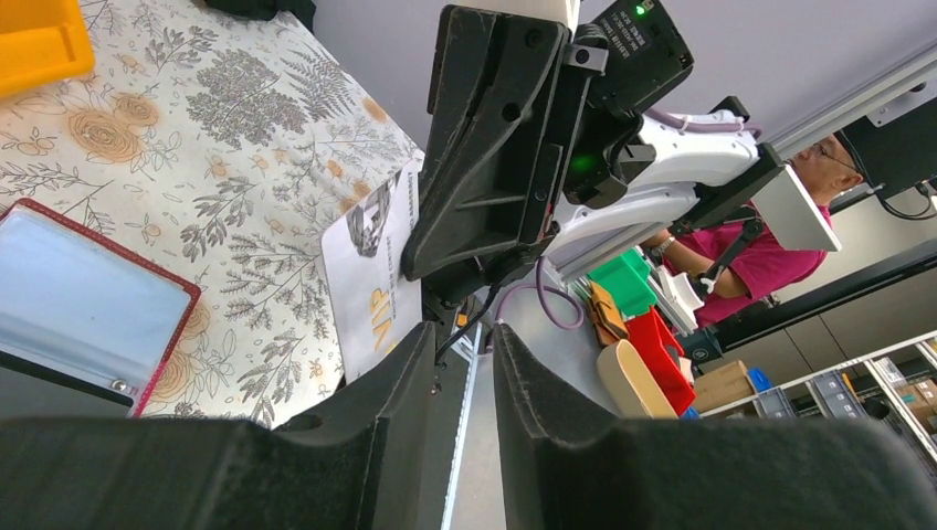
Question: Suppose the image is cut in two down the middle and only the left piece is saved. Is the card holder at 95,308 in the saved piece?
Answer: yes

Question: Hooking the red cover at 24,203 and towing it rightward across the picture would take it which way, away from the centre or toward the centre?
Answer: toward the centre

